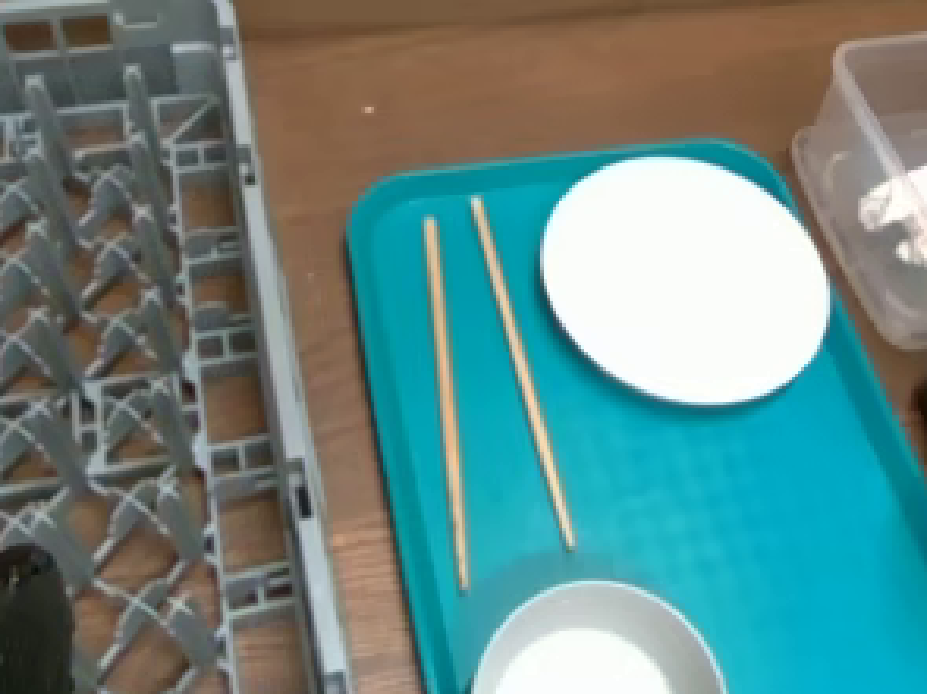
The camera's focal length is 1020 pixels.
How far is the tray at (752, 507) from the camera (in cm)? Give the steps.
Actual span ≈ 30.1 cm
Opposite edges: (397, 526), (901, 433)
Apparent span = √((901 − 397)² + (526 − 433)²) = 513 px
Distance = focal length × actual span / apparent span = 1020 × 30.1 / 513 = 59.8 cm
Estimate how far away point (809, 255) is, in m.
0.67
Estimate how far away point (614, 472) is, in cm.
58.4
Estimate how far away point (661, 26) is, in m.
0.82
